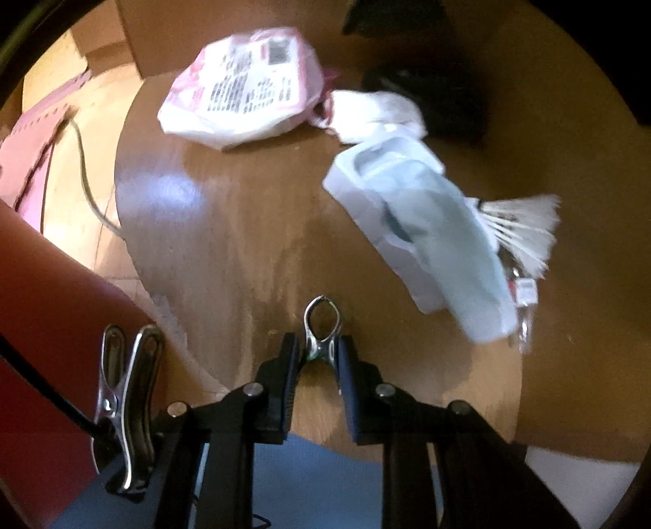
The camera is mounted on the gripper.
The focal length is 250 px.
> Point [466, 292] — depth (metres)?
0.107
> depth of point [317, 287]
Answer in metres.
0.146
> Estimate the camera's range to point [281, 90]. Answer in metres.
0.141
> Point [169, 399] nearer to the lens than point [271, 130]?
No.
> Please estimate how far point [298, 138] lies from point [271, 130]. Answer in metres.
0.031
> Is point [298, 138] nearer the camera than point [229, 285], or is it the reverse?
point [229, 285]
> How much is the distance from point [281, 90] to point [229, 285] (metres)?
0.141
